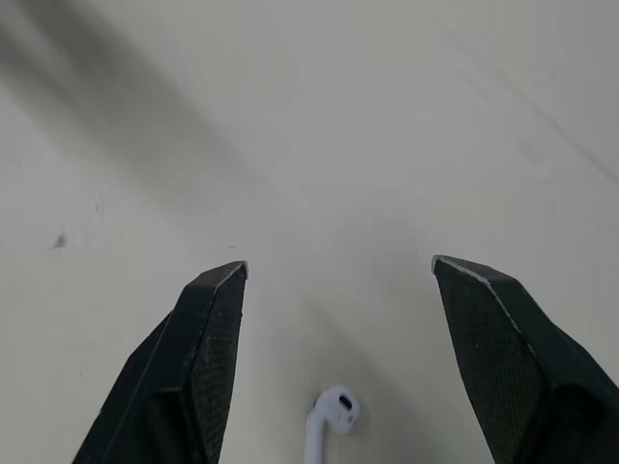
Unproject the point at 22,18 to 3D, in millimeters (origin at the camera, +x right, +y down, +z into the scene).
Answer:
(-160, -119, 207)

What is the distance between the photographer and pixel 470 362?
8.0 cm

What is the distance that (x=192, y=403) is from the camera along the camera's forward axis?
60 millimetres

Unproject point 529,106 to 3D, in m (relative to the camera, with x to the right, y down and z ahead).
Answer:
(0.116, -0.067, 0.199)

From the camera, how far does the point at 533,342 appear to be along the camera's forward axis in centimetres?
6.2

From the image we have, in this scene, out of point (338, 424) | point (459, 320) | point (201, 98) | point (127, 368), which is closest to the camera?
point (127, 368)

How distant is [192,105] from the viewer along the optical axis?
0.192m

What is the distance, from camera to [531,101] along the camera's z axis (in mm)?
200

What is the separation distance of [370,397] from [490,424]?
2.56 inches

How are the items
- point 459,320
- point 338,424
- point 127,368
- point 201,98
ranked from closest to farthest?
point 127,368
point 459,320
point 338,424
point 201,98

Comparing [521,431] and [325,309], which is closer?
[521,431]

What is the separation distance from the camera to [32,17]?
0.208m

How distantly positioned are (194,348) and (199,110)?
0.514 feet

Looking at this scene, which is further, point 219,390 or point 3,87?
point 3,87

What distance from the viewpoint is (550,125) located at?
7.68 inches

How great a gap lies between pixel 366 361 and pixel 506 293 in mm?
77

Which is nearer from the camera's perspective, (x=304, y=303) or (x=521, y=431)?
(x=521, y=431)

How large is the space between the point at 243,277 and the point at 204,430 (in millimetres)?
42

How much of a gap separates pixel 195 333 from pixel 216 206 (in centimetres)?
11.5

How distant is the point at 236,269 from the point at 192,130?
12.0 cm

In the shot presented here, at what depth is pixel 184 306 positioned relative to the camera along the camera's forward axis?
0.071 metres

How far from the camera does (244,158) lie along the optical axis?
0.602 ft

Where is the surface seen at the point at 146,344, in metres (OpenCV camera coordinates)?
(-0.029, 0.019, 0.066)
